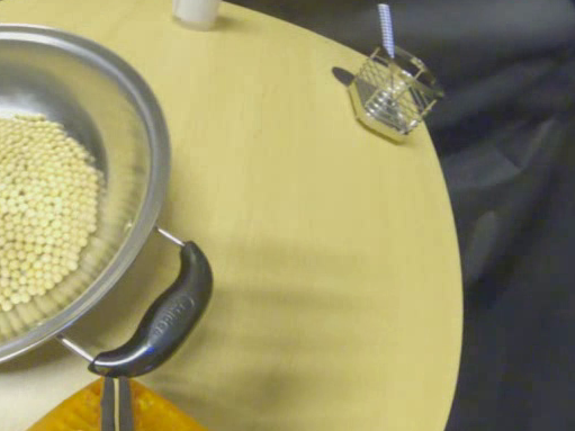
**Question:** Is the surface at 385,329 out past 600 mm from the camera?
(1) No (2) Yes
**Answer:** (1) No

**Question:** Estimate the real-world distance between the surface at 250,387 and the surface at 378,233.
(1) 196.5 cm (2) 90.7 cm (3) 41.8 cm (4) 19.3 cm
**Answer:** (4) 19.3 cm

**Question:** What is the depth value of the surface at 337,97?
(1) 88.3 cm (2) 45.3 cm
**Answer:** (2) 45.3 cm

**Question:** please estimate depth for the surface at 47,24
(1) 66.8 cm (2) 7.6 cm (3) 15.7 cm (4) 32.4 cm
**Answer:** (4) 32.4 cm

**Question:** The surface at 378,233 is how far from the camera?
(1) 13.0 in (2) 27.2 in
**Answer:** (1) 13.0 in

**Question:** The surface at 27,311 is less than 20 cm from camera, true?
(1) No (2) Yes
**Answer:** (2) Yes

